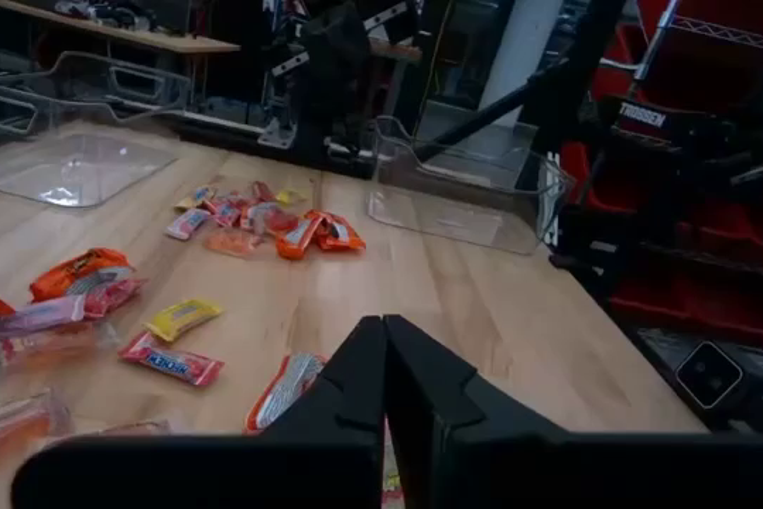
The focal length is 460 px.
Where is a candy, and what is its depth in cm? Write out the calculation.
Position in the image: (195, 368)
Opposite edges: (130, 343), (215, 374)
Apparent size = √((215 - 130)² + (374 - 343)²) = 90 px
True size ≈ 5.9 cm
Depth = focal length · true size / apparent size = 460 · 5.9 / 90 = 30.2 cm
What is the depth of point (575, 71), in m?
0.652
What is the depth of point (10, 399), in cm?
24.9
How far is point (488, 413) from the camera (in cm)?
6.2
